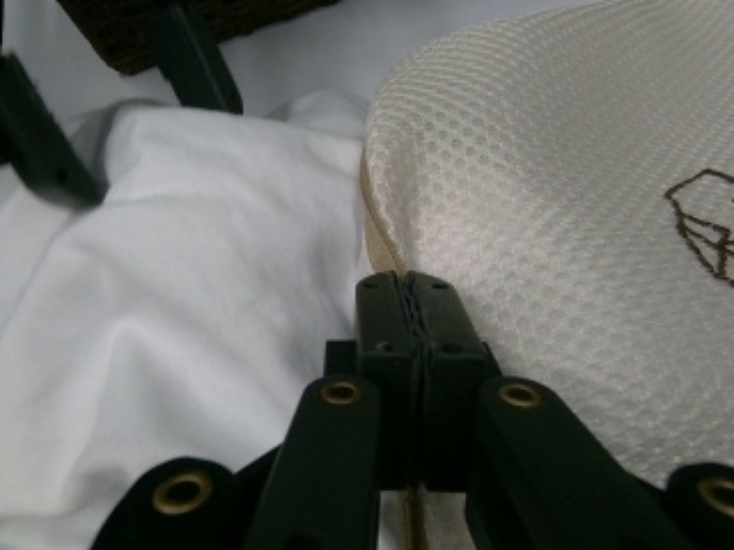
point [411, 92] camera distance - 18.7 centimetres
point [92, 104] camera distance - 29.4 centimetres
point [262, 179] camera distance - 18.0 centimetres
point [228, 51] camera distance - 30.0 centimetres
